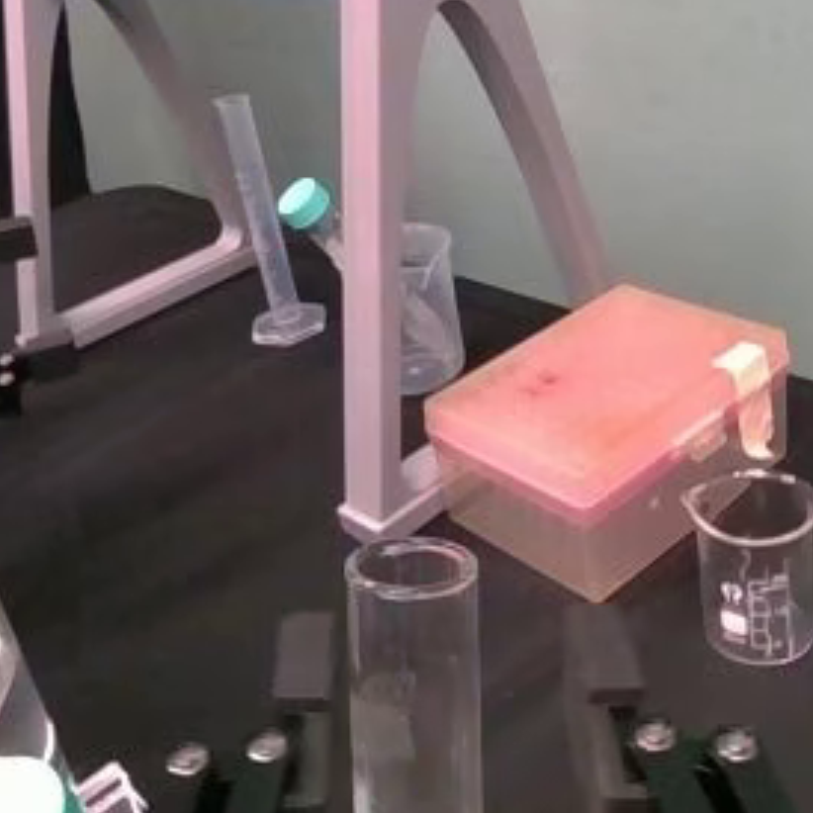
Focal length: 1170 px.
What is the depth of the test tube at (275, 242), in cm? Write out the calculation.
Physical span ≈ 11.5 cm
Endpoints: (257, 132), (292, 343)
Apparent span = √((292 - 257)² + (343 - 132)²) = 214 px
Depth = focal length · physical span / apparent span = 1170 · 11.5 / 214 = 62.9 cm
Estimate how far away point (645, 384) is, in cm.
42.5
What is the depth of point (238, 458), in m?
0.534
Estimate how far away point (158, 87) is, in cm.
67.5
